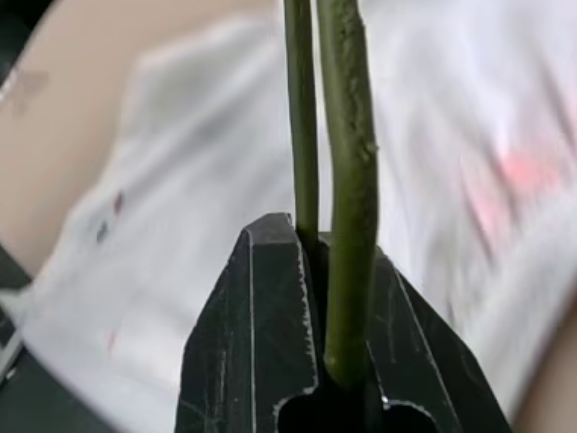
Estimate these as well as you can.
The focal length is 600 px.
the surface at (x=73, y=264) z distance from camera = 0.408m
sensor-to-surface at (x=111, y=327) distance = 0.347m
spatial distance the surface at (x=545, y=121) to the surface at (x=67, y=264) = 0.318m
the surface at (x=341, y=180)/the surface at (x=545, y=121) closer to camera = The surface at (x=341, y=180)
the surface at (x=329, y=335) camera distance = 0.064m
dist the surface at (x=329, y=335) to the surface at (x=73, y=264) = 0.377m
